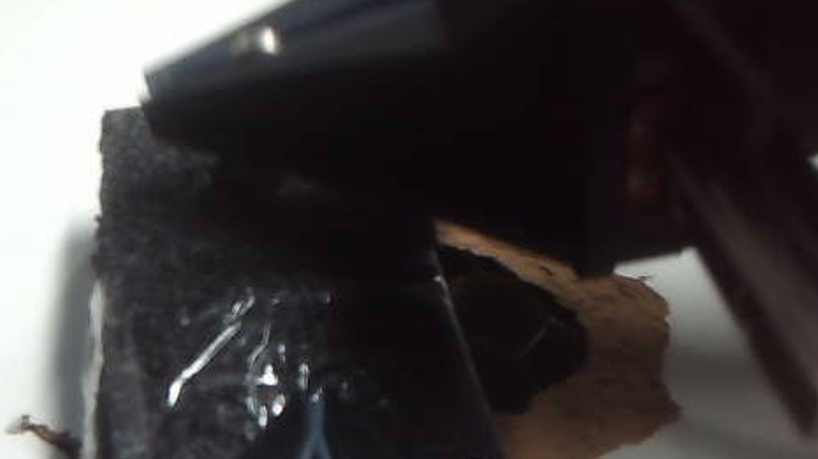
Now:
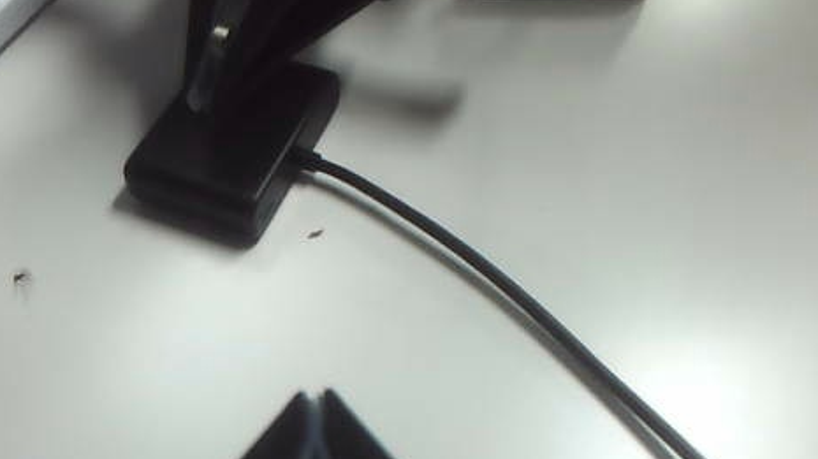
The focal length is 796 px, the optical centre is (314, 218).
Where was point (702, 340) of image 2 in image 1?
out of view
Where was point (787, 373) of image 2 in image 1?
out of view
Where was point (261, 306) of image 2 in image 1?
out of view
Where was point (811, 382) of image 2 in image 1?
out of view
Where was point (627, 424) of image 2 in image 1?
out of view
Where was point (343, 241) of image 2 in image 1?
out of view
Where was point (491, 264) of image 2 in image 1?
out of view
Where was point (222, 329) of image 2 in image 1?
out of view
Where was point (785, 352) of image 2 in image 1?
out of view
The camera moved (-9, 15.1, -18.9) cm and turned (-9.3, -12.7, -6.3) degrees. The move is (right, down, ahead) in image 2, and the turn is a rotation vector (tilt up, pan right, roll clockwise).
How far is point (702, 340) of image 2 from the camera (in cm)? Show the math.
Match in image 1: out of view, so can't triangulate
Estimated depth ≈ 24.4 cm
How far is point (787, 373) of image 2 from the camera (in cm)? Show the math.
Match in image 1: out of view, so can't triangulate
Estimated depth ≈ 23.6 cm
